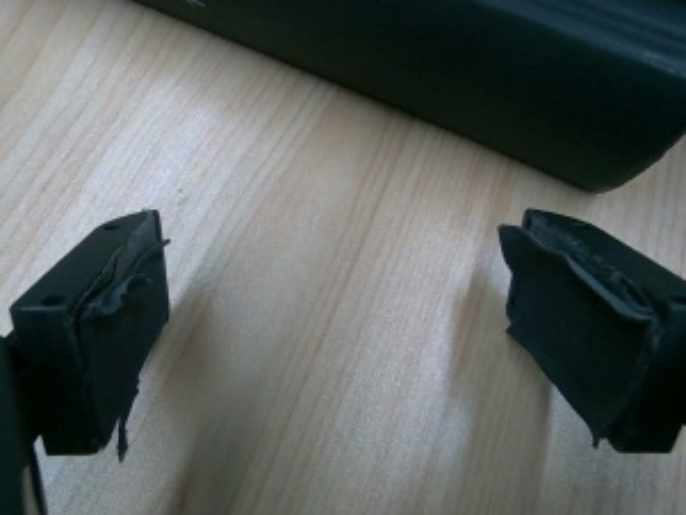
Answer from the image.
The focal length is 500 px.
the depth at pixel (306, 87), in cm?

12.7 cm

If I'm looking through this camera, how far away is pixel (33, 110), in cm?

11.9 cm

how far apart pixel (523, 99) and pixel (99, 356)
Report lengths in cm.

9.0 cm

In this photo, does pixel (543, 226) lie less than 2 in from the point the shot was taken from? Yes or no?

no

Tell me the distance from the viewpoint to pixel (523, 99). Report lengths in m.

0.100 m

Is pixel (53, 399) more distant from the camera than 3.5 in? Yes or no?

no

